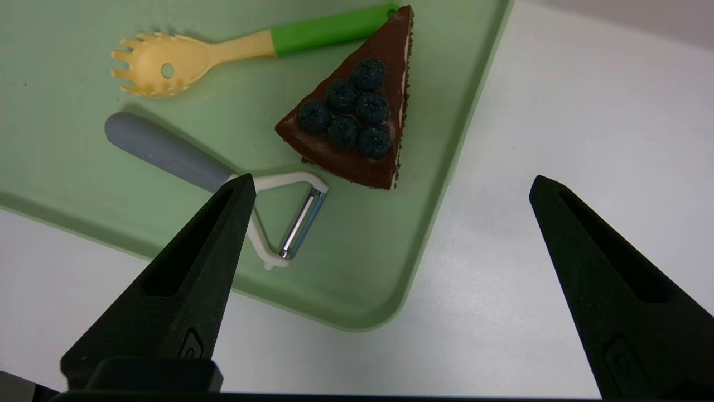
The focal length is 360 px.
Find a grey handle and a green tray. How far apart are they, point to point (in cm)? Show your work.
Grey handle: pixel (135, 134), depth ≈ 22.1 cm
Green tray: pixel (78, 185), depth ≈ 25.3 cm
Difference in the image plane ≈ 6.7 cm
Depth difference = 25.3 - 22.1 = 3.2 cm
Total distance = √(difference in the image plane² + depth difference²) = √(6.7² + 3.2²) = 7.4 cm
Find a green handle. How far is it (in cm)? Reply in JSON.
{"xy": [350, 25], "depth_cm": 20.7}
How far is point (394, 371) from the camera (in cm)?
25.1
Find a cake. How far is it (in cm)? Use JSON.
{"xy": [343, 126], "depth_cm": 17.8}
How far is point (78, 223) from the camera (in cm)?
25.8
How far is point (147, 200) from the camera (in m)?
0.250
